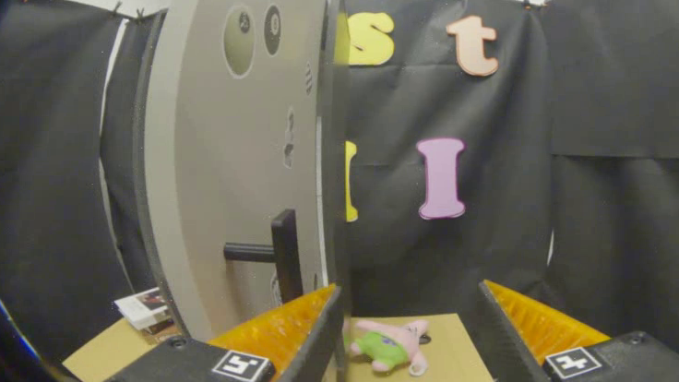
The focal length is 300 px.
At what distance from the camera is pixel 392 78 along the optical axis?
0.96 m

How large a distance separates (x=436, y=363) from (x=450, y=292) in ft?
1.30

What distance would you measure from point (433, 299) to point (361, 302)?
0.28m

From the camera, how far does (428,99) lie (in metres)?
0.94

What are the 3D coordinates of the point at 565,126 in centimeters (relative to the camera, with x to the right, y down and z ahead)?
(75.5, -24.4, 77.2)

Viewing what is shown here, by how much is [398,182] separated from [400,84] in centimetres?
39.6

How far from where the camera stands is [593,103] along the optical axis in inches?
24.17

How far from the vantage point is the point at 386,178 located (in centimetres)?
101.2

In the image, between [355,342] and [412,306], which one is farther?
[412,306]

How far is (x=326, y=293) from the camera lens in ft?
0.50

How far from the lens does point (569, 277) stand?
30.50 inches

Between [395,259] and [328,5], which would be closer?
[328,5]

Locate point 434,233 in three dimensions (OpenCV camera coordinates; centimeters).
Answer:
(33.7, 18.1, 102.1)

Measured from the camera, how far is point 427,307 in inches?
41.35

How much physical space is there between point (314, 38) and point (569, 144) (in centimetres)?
88.9

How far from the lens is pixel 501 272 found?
38.51 inches

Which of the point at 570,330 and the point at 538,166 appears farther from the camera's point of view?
the point at 538,166
